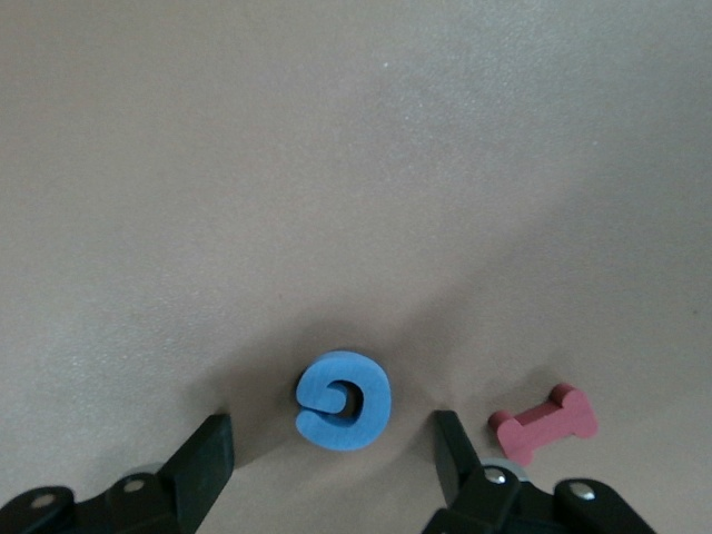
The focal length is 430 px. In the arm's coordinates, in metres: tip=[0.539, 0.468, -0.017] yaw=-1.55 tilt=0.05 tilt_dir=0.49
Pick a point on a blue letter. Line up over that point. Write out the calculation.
Blue letter: pixel (344, 399)
Spot straight below the gripper: (330, 425)
Error right in the image ~ 0.007 m
Error up in the image ~ 0.018 m
Image right, in the arm's axes = (cos(yaw), sin(yaw)) = (cos(-1.55), sin(-1.55)) = (0.021, -1.000)
Image up, in the arm's axes = (-sin(yaw), cos(yaw)) = (1.000, 0.021)
Move = error right * image right + error up * image up = 0.007 * (0.021, -1.000) + 0.018 * (1.000, 0.021) = (0.018, -0.007) m
Goal = tip + move = (0.539, 0.468) + (0.018, -0.007) = (0.557, 0.461) m
Distance to move = sqrt(0.018**2 + (-0.007)**2) = 0.019 m
Lined up to begin with (within 0.02 m)? 0.019 < 0.02, so yes
